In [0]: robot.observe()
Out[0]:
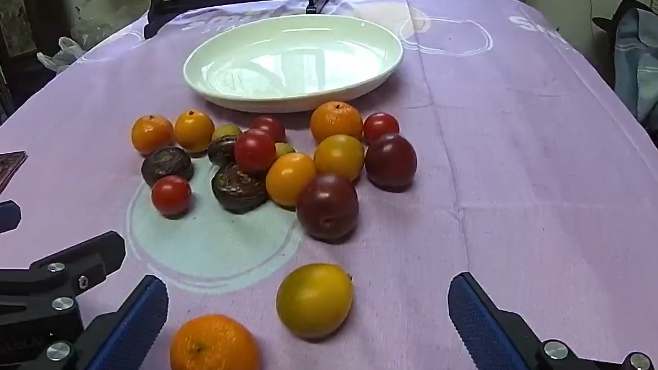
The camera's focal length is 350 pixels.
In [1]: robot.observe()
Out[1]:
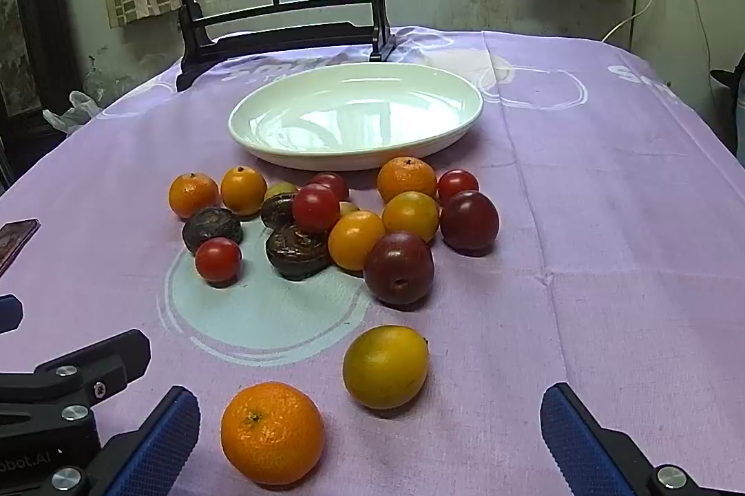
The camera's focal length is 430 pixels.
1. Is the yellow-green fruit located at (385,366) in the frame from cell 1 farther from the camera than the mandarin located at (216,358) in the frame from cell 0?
yes
